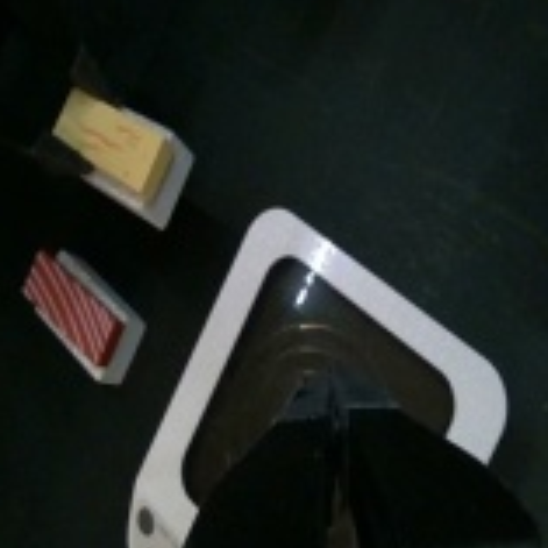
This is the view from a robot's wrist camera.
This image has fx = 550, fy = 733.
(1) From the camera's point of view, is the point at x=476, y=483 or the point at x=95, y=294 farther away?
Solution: the point at x=95, y=294
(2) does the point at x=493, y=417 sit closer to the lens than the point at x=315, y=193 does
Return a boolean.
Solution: true
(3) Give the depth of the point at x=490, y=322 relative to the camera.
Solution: 27.0 centimetres
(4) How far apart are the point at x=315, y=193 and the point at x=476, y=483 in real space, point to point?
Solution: 24.8 centimetres
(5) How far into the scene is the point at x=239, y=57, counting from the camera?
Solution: 36.4 centimetres
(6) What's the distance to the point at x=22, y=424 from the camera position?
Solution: 38.9 centimetres
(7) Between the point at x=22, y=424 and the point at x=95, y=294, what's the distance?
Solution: 10.3 centimetres
